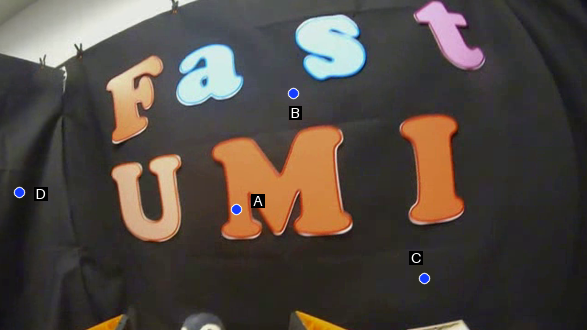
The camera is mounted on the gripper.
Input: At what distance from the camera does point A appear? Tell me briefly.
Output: Looks like 31.8in.
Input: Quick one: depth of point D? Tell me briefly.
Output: 30.0in, roughly.
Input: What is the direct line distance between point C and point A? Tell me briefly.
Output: Roughly 21.9in in a straight line.
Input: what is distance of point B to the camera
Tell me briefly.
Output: That's 31.5in.
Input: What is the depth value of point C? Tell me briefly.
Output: 26.7in.
